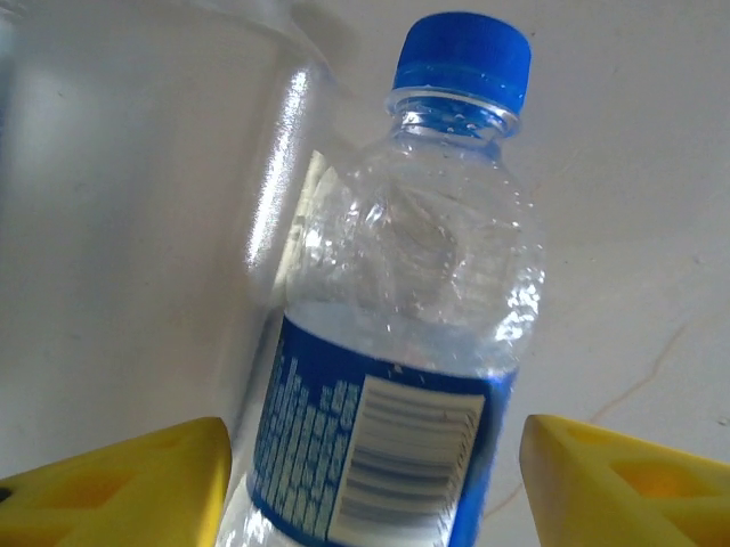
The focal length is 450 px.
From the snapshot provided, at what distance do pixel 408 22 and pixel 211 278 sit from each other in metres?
0.10

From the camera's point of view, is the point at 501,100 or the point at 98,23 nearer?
the point at 501,100

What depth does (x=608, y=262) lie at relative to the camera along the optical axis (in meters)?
0.13

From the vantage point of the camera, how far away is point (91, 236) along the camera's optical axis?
0.463 feet

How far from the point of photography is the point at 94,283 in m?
0.14

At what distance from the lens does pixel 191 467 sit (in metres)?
0.08

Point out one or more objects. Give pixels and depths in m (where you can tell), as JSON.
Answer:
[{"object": "pale table", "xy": [650, 205], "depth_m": 0.129}, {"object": "clear bottle", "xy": [411, 285]}]

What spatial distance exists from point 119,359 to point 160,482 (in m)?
0.09

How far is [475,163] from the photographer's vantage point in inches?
3.98

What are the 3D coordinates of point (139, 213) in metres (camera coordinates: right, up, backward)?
(-0.070, 0.019, -0.139)

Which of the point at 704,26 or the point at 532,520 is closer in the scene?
the point at 704,26

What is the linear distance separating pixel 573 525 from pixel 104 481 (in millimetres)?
75

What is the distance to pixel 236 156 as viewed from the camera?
135 millimetres

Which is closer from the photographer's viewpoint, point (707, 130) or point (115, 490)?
point (115, 490)

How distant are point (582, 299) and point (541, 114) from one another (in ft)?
0.18

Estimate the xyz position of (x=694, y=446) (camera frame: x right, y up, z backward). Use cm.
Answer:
(10.2, -5.4, -13.7)

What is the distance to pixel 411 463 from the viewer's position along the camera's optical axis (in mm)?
84

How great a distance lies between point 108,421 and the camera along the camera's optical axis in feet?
0.49
